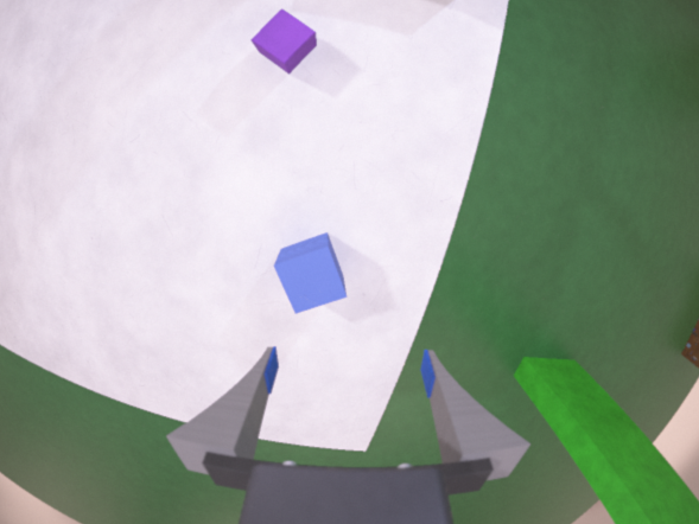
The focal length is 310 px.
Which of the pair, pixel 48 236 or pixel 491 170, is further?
pixel 491 170

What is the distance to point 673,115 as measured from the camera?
859 mm

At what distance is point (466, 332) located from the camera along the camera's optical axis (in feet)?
3.718

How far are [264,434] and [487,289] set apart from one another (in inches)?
37.63

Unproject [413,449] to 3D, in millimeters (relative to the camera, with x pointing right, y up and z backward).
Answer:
(322, -945, -1365)

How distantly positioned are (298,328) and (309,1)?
0.307 m

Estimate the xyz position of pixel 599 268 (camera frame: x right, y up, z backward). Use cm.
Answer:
(112.2, -2.2, -109.9)

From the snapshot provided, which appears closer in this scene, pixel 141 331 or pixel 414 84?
pixel 414 84

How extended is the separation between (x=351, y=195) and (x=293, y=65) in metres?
0.121

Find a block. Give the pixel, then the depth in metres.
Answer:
[310,273], 0.239 metres

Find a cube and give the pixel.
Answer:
(285, 40)

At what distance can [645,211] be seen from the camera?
3.362 ft

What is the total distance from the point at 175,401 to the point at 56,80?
40.9 cm

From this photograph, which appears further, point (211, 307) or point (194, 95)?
point (211, 307)

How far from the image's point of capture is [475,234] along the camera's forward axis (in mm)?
999

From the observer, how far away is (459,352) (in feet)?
3.821

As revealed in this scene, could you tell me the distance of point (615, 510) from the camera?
49.2 cm

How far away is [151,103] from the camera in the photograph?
0.220 meters

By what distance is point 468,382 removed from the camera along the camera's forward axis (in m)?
1.228
